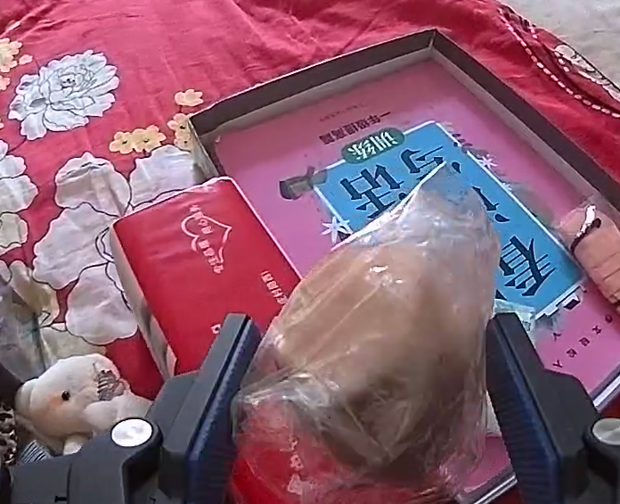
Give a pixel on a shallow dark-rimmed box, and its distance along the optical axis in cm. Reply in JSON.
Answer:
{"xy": [552, 139], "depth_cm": 37.1}

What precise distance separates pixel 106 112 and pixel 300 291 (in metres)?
0.37

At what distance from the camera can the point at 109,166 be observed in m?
0.38

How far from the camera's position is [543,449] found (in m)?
0.08

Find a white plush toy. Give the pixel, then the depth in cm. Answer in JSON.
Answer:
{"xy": [69, 400], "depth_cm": 25.9}

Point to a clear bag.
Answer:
(381, 365)

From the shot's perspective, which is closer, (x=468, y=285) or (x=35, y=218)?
(x=468, y=285)

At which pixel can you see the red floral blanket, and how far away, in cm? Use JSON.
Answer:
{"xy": [25, 26], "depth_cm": 49.3}

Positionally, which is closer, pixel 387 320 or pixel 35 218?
pixel 387 320

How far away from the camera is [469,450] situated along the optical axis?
104 mm

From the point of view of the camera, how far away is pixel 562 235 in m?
0.33

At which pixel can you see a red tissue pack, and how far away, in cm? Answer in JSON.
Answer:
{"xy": [212, 267], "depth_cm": 24.3}

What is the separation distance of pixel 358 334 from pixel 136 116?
0.37 metres

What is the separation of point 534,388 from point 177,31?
0.48 metres

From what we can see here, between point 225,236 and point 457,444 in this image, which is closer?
point 457,444

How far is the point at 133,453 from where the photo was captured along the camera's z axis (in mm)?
79

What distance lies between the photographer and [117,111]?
1.375 ft

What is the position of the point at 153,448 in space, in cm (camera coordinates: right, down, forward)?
(-2.5, 3.2, 8.2)

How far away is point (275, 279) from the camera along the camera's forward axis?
0.24m

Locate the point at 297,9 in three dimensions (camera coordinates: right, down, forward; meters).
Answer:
(-0.015, -0.230, 0.488)

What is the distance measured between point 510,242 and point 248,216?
183 millimetres

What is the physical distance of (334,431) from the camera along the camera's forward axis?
0.09 meters
